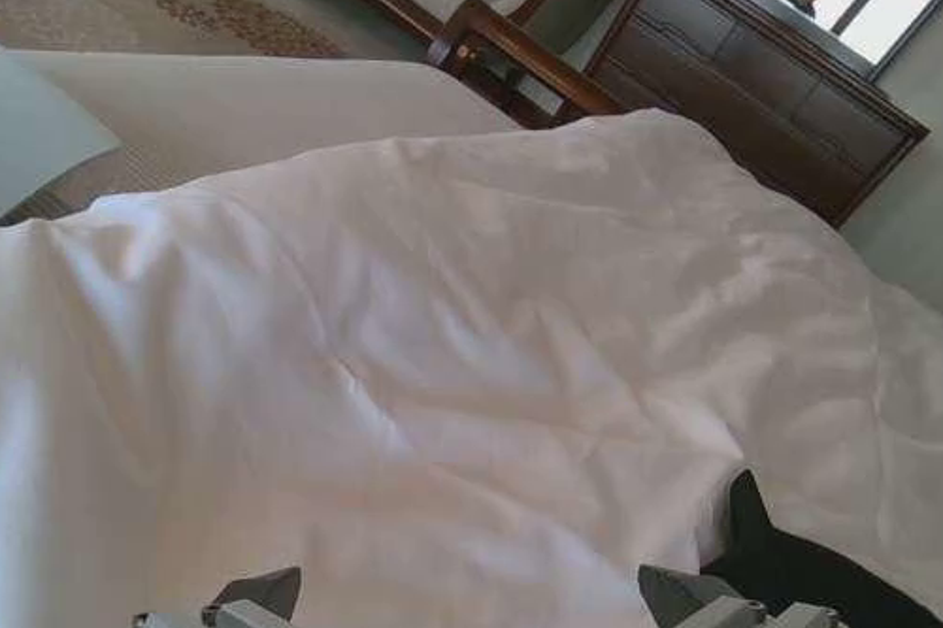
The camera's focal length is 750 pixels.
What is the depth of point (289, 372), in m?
0.33
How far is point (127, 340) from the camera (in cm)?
26.9
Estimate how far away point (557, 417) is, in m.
0.43
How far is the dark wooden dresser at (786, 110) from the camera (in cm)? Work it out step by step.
Real size ~ 108.8 cm
Edges: (620, 14), (889, 170)
Size in the image = sqrt((889 - 620)**2 + (170 - 14)**2) = 311 px
Depth = focal length * real size / size in the image = 750 * 108.8 / 311 = 262.4 cm
